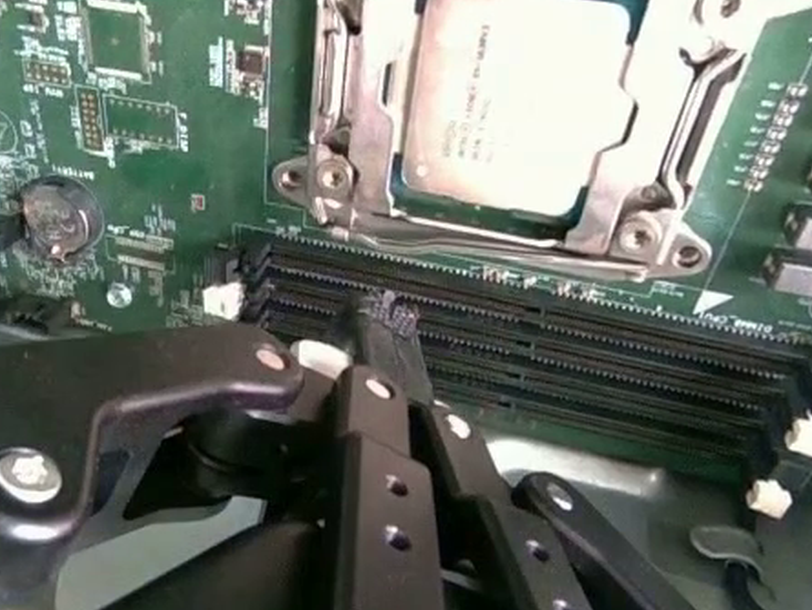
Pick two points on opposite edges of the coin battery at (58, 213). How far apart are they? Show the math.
Real size ≈ 2.2 cm
Edge pixels: (47, 177), (72, 254)
Apparent size = √((72 - 47)² + (254 - 177)²) = 81 px
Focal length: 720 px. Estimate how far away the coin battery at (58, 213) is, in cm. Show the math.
Distance from the camera = focal length · real size / apparent size = 720 · 2.2 / 81 = 19.6 cm
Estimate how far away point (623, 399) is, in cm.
18.7
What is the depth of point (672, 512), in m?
0.192
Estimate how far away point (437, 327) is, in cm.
18.9
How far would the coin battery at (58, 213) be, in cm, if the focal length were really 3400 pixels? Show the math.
Distance from the camera = focal length · real size / apparent size = 3400 · 2.2 / 81 = 92.3 cm
